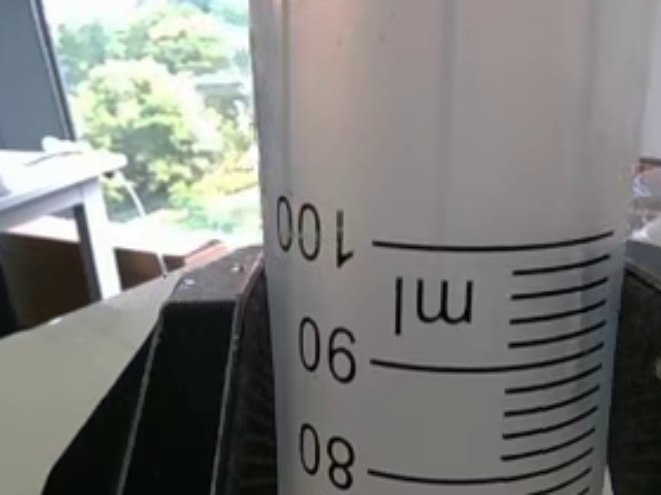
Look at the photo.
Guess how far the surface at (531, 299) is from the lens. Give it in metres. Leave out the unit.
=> 0.076
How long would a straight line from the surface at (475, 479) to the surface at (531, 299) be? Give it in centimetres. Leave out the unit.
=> 1.6
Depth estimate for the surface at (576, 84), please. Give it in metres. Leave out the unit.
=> 0.074
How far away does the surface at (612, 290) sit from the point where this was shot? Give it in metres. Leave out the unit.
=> 0.081
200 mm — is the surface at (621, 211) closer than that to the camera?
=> yes
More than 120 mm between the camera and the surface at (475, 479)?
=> no
